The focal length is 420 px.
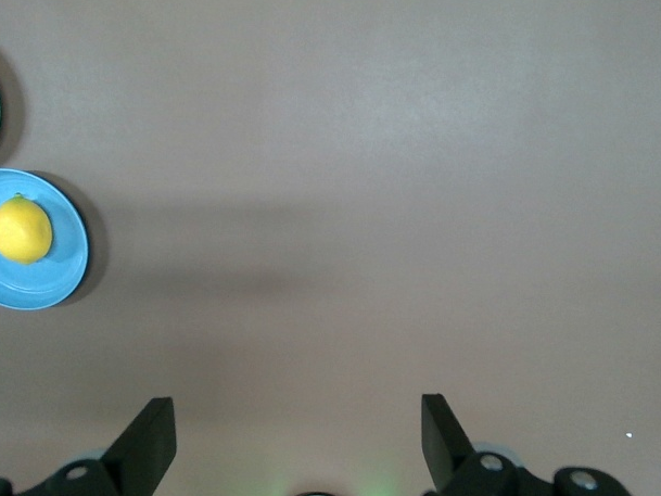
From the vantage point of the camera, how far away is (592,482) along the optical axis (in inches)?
3.69

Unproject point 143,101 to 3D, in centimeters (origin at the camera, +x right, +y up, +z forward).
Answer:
(-24.5, 19.3, 54.7)

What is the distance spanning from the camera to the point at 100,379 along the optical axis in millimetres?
640

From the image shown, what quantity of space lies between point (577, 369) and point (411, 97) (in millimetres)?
463

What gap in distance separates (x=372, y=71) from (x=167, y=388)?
1.791ft

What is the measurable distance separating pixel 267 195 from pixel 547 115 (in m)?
0.380

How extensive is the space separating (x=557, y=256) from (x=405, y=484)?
425mm

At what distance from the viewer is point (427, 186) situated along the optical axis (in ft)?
1.847

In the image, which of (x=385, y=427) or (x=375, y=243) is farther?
(x=385, y=427)

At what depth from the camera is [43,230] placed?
0.551 metres

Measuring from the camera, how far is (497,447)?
651 mm

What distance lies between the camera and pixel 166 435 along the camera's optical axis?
0.141 m

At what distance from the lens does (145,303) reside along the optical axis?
611 mm

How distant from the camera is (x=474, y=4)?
20.17 inches

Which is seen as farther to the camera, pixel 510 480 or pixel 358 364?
pixel 358 364

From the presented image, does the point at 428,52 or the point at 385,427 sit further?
the point at 385,427

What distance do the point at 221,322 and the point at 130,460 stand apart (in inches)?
20.19

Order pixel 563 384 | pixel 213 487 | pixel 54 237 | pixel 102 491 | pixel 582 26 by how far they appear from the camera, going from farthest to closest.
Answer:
pixel 213 487 → pixel 563 384 → pixel 54 237 → pixel 582 26 → pixel 102 491

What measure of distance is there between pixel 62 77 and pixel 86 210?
0.574ft

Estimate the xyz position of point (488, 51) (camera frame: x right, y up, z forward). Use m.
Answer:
(0.198, 0.246, 0.524)

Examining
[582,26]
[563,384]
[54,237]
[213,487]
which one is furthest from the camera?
[213,487]

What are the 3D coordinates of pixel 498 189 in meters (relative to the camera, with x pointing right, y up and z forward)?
(0.225, 0.079, 0.562)

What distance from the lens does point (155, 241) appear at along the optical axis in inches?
23.19
